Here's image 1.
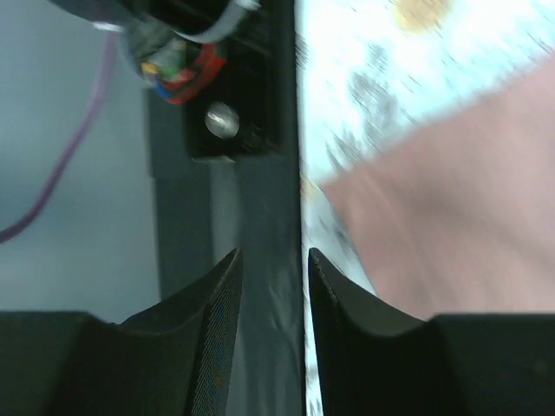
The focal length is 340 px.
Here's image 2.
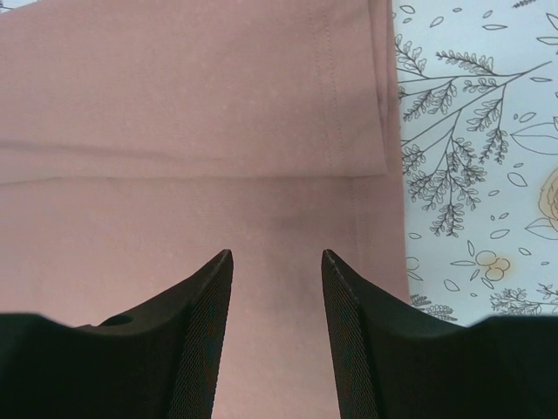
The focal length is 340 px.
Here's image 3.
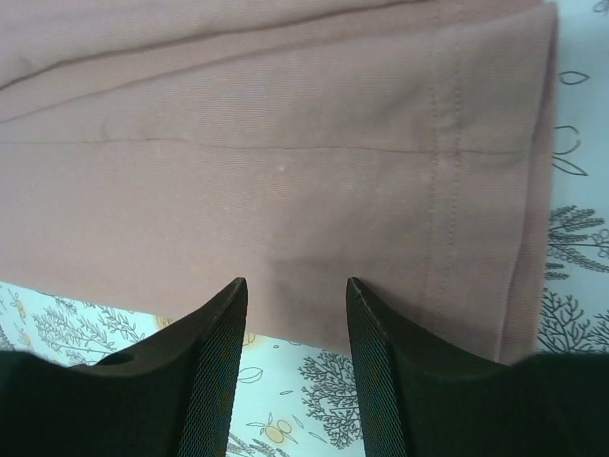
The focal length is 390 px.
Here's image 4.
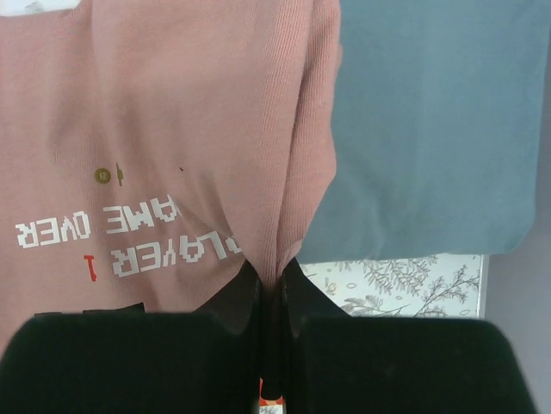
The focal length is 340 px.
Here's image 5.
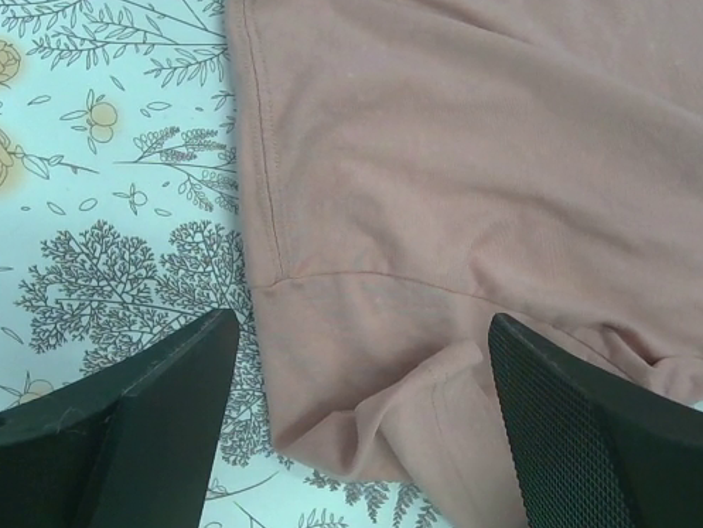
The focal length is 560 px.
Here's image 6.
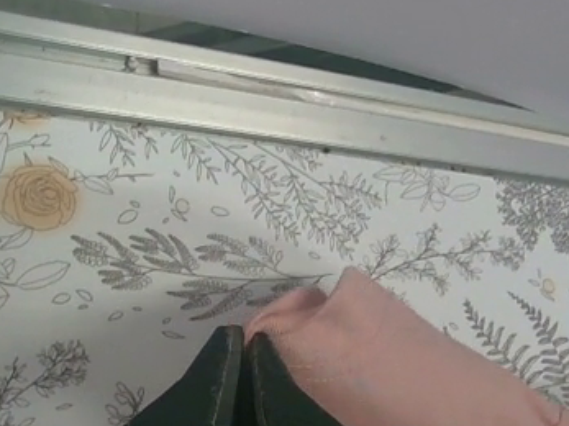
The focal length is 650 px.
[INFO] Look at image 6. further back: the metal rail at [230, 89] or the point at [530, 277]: the point at [530, 277]
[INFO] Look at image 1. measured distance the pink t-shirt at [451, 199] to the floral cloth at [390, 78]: 6.4cm
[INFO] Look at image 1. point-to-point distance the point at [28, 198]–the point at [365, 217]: 35.4cm
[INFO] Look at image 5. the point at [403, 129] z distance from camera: 25.5cm
